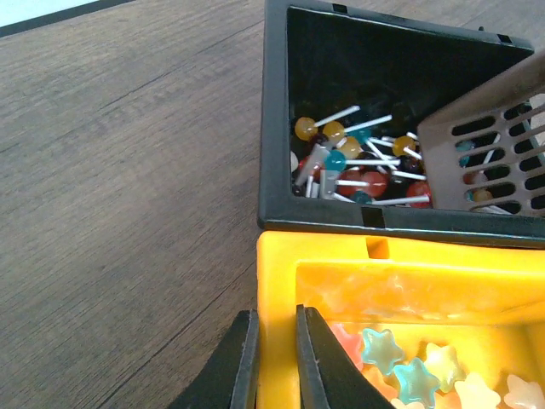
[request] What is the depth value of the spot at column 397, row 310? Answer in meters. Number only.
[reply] 0.142
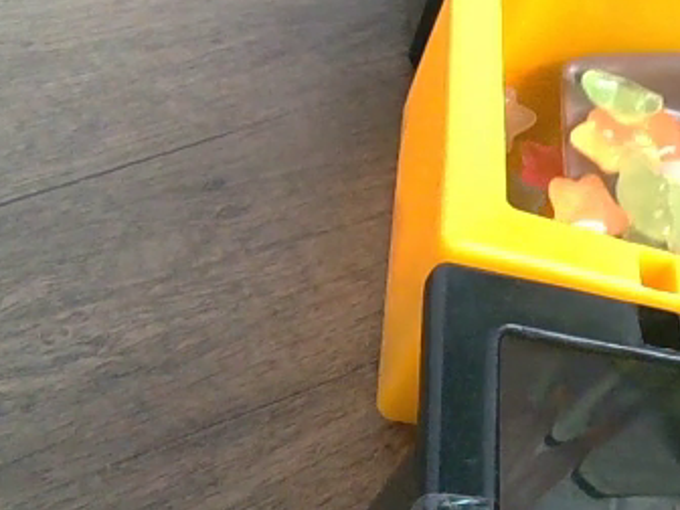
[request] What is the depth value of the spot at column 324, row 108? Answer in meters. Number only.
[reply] 0.238
